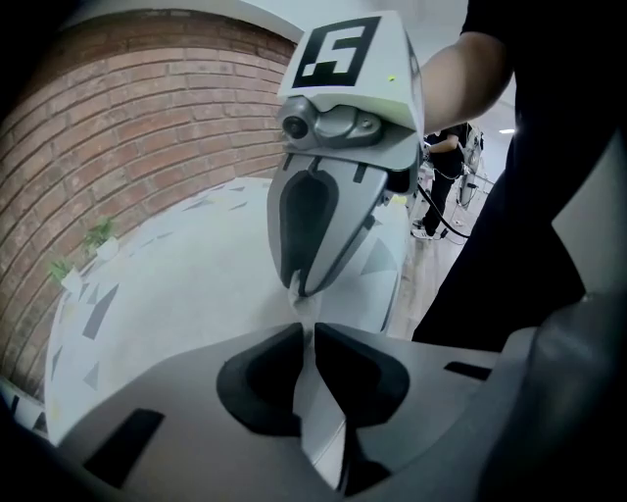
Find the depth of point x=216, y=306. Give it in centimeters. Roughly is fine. ~13 centimeters.
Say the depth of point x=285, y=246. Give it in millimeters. ~119 millimeters.
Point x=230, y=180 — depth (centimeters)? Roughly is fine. ~52 centimeters.
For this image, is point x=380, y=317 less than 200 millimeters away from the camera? Yes.
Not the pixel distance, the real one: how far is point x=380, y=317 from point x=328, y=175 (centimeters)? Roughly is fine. ~12 centimeters.
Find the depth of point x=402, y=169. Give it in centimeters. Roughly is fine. ~6 centimeters.
